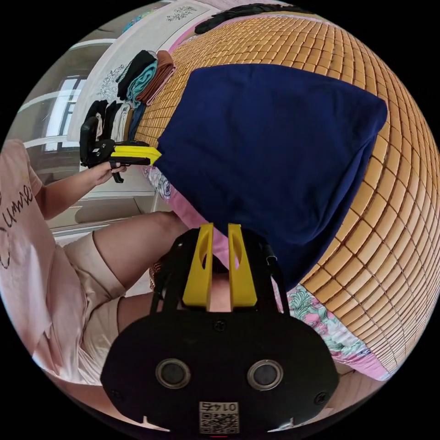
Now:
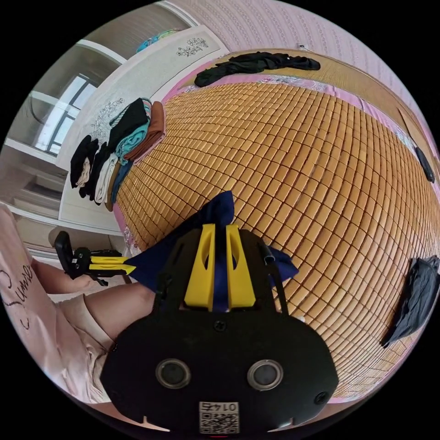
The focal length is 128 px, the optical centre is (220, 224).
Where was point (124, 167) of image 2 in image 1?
[137, 111]
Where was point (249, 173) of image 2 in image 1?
[271, 54]
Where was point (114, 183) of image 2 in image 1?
[129, 129]
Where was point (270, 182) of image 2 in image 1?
[295, 56]
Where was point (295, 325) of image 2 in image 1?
on the gripper
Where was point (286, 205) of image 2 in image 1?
[319, 67]
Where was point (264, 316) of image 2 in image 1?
on the gripper
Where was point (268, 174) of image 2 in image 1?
[291, 53]
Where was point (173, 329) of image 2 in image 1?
on the gripper
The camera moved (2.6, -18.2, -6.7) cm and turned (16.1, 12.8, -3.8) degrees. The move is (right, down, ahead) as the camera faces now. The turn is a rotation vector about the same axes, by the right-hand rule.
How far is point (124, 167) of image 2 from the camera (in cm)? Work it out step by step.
Match in image 1: (137, 111)
Lens distortion: too large to triangulate
Depth by eye ≈ 53.6 cm
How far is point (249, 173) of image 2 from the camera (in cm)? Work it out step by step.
Match in image 1: (271, 54)
Lens distortion: too large to triangulate
Depth by eye ≈ 27.6 cm
